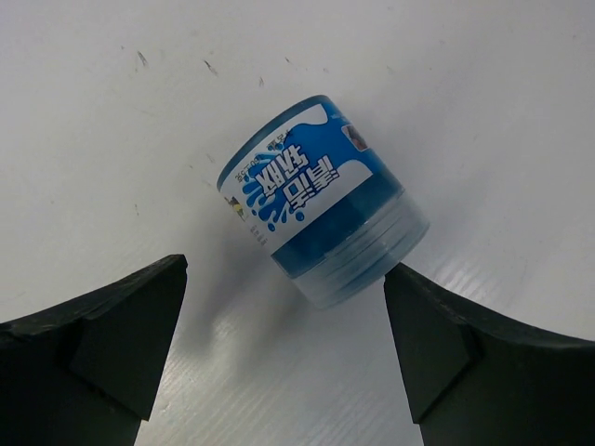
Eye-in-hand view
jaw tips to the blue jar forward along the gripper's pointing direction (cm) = 0.6
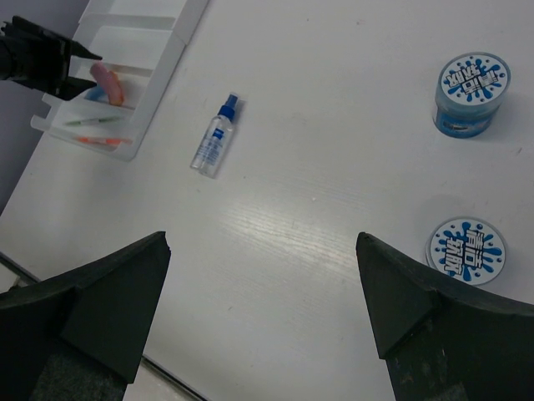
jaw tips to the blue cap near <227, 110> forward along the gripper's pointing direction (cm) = 33.2
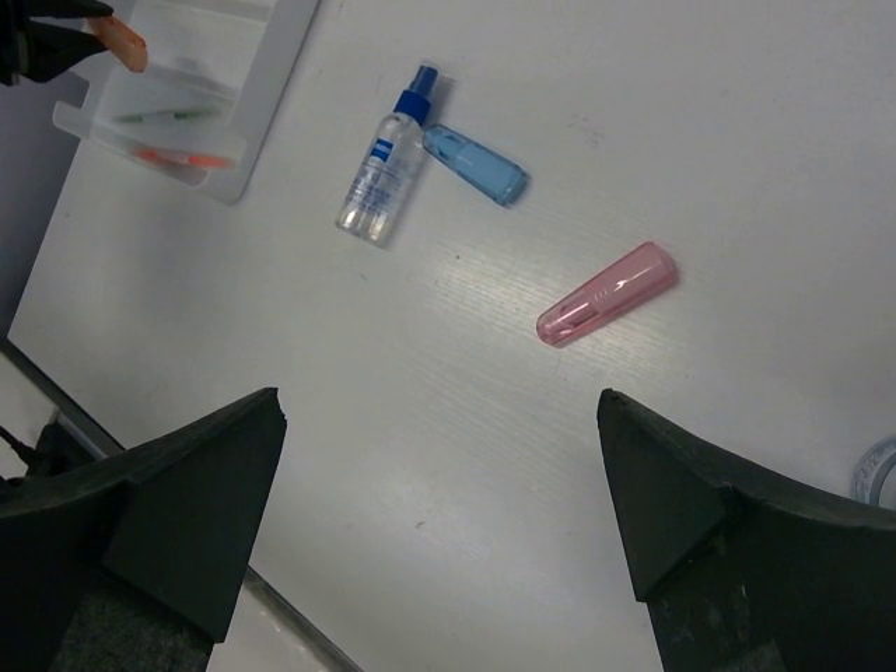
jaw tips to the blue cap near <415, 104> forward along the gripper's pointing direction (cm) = 27.9
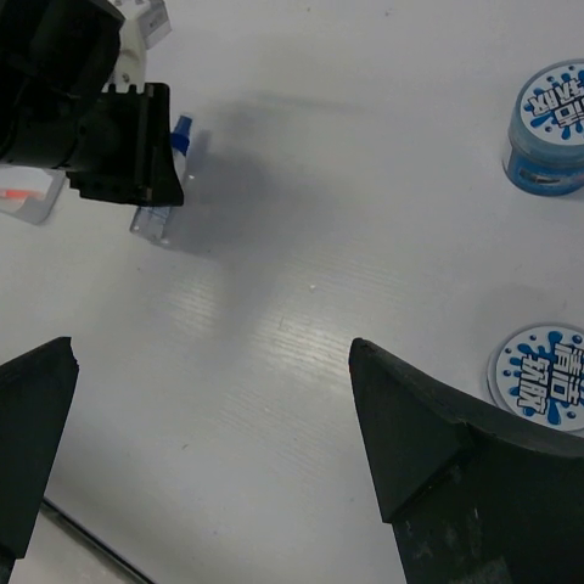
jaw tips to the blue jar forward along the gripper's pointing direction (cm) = 18.4
